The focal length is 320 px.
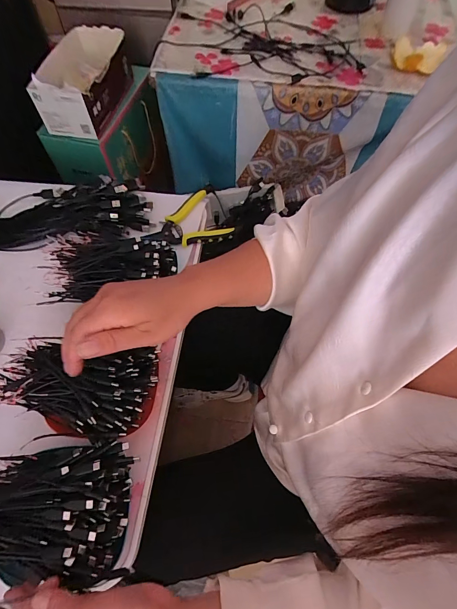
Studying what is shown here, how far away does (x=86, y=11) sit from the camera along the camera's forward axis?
0.932 metres

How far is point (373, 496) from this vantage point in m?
0.220

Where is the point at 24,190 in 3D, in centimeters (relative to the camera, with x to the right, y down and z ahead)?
(-37.8, -20.1, 62.0)

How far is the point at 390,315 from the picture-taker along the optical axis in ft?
0.759

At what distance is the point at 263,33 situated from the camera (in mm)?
844

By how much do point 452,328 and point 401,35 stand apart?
91.8 centimetres

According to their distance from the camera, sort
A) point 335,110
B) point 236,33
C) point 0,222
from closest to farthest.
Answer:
1. point 0,222
2. point 335,110
3. point 236,33

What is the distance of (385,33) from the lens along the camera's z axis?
83.2 centimetres

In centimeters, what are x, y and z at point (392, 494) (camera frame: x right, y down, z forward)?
(11.6, 13.6, 20.8)

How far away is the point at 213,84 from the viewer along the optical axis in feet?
2.557

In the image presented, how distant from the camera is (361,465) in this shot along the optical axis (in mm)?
234

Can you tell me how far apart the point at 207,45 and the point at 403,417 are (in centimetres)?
93.3

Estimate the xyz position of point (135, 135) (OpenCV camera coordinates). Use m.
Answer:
(-0.241, -0.425, 0.886)

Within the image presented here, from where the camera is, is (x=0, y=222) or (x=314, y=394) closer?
(x=314, y=394)

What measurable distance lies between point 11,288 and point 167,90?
567 mm

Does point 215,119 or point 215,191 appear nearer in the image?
point 215,119

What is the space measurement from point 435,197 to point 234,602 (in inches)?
13.98

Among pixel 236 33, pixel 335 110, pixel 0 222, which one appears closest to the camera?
pixel 0 222

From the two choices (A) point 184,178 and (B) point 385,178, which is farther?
(A) point 184,178

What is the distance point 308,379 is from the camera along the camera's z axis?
29.5 cm

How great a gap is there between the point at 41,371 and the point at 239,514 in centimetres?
35.7

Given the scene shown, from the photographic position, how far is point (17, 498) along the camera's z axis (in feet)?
0.975

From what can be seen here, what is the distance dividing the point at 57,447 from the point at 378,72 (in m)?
0.928
